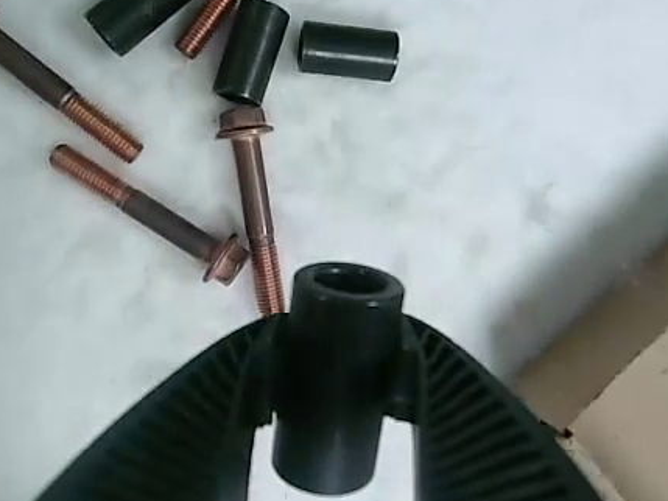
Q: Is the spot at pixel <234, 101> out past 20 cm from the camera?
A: yep
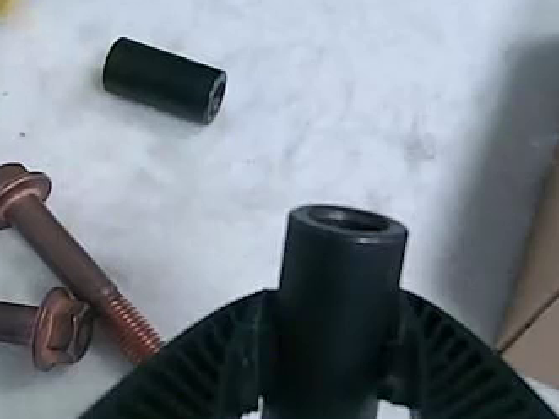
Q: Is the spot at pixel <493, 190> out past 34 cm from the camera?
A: nope
